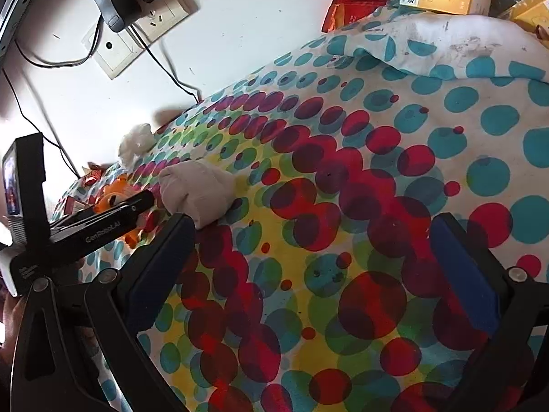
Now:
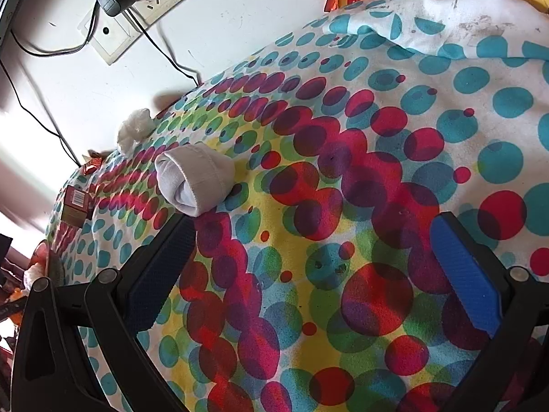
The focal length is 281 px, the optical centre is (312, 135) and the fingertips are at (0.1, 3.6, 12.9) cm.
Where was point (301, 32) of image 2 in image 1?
[299, 53]
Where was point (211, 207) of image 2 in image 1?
[212, 221]
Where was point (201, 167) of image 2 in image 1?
[203, 182]
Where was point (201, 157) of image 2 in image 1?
[203, 173]
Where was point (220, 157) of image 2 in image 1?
[221, 173]
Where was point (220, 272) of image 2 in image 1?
[221, 282]
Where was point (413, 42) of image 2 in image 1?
[407, 63]
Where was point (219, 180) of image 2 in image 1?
[221, 194]
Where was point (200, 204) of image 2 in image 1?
[202, 217]
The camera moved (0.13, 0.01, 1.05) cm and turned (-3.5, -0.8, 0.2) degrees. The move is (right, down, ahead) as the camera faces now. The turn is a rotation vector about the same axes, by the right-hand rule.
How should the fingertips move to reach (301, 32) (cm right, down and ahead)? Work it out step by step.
In image 1: (299, 53)
Lens distortion: small
Corrected for the turn = (299, 53) rotated by (3.5, 0.8, -0.2) degrees = (302, 34)
Shift in y = 34 − 32 = 2 px, too small to triangulate
Depth by eye ≈ 32.1 cm
Right of the camera ≈ -1.3 cm
Down from the camera ≈ -12.3 cm
From the fingertips = (right, down, depth) − fingertips = (-1.3, -12.3, 32.1) − (0.1, 3.6, 12.9) = (-1.4, -15.9, 19.2) cm
Would the fingertips close on that exact spot? no
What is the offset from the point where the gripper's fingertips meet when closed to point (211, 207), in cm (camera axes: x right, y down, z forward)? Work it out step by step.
In image 1: (212, 221)
Lens distortion: small
Corrected for the turn = (212, 221) rotated by (3.5, 0.8, -0.2) degrees = (218, 203)
Shift in x = 218 − 211 = 7 px, too small to triangulate
Depth by eye ≈ 18.2 cm
Right of the camera ≈ -7.0 cm
Down from the camera ≈ 5.1 cm
From the fingertips = (right, down, depth) − fingertips = (-7.0, 5.1, 18.2) − (0.1, 3.6, 12.9) = (-7.1, 1.5, 5.3) cm
Would the fingertips close on that exact spot? no
